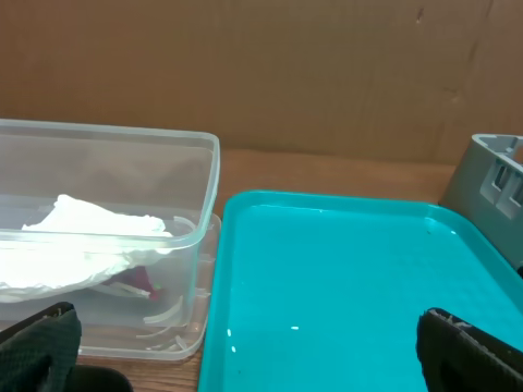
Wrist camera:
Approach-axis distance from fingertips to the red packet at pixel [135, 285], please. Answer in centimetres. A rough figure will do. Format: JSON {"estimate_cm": 13}
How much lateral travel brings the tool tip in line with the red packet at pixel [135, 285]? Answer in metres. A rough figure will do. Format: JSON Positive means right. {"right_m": -0.08}
